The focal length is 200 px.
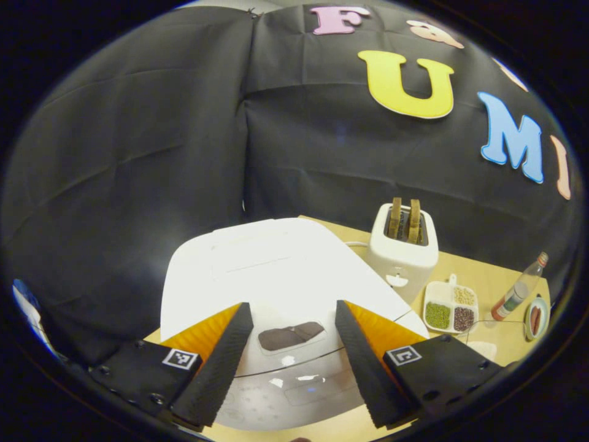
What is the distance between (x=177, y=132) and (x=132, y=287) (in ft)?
1.90

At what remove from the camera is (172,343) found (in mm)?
73

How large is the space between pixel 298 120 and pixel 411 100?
1.136ft

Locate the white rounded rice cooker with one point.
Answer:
(275, 276)

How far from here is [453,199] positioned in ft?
1.38

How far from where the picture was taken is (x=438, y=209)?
1.510ft

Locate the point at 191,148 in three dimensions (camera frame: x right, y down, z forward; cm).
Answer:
(-30.7, -24.7, 49.0)

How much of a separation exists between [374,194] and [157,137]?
65.5 centimetres

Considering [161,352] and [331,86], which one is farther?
[331,86]

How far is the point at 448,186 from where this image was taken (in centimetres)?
41.6

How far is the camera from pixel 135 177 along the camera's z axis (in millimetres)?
392

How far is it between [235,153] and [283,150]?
0.535ft

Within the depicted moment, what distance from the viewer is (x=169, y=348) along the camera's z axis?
6.6 centimetres

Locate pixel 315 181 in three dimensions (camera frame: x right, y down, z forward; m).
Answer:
(0.066, -0.143, 0.606)

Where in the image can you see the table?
[484, 282]

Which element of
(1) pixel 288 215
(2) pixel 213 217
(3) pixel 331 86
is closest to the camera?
(3) pixel 331 86

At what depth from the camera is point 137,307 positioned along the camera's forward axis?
467 millimetres

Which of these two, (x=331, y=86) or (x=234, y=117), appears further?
(x=234, y=117)

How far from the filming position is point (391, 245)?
0.29 metres
